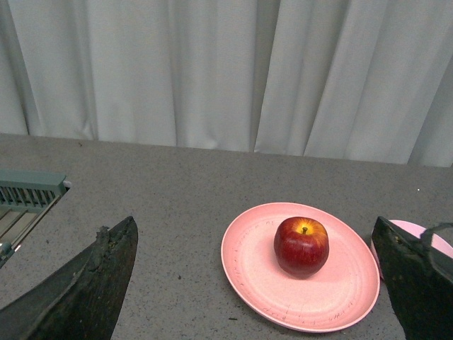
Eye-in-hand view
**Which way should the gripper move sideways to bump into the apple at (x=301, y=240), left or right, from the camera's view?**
right

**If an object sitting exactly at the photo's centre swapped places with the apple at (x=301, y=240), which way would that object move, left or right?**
right

